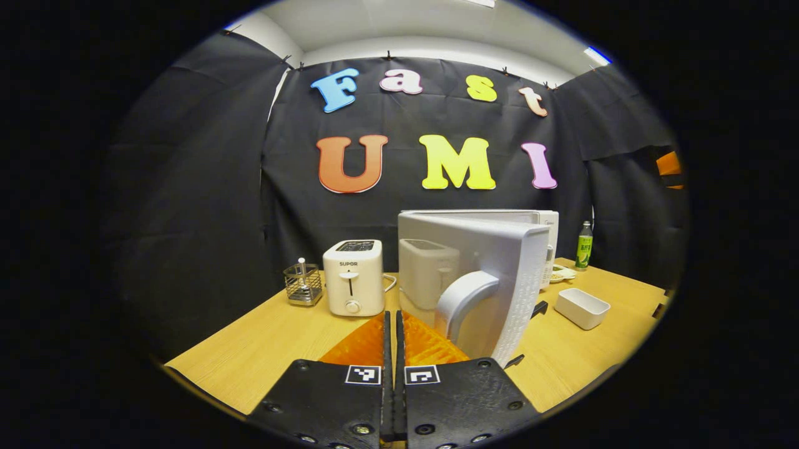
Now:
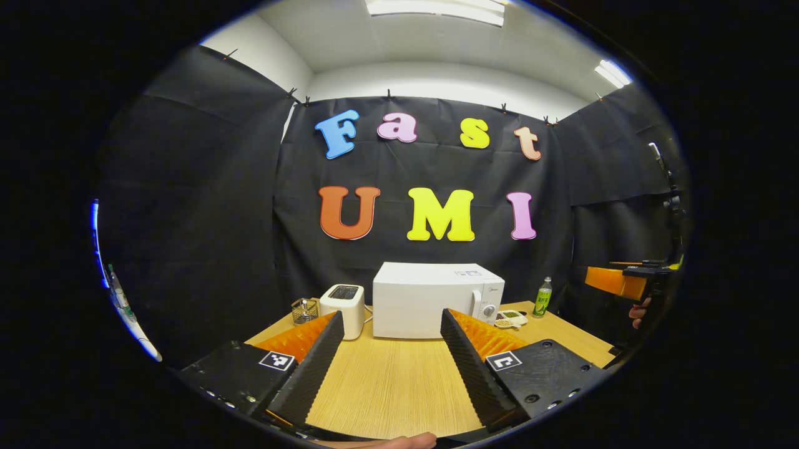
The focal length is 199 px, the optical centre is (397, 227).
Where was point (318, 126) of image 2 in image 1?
[314, 84]
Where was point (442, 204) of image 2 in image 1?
[457, 151]
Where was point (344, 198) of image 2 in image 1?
[346, 148]
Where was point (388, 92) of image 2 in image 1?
[388, 53]
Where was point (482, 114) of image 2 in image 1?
[485, 73]
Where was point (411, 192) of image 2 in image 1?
[422, 139]
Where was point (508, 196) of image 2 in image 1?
[523, 145]
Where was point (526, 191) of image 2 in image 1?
[540, 143]
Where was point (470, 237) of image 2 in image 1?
[491, 185]
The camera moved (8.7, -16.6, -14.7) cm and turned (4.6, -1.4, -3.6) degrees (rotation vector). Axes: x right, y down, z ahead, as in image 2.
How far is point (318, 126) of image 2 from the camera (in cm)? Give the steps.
Same point in image 1: (314, 84)
Lens distortion: too large to triangulate
Depth ~ 94.9 cm
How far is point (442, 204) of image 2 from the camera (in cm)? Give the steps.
Same point in image 1: (457, 151)
Lens distortion: too large to triangulate
Depth ~ 97.0 cm
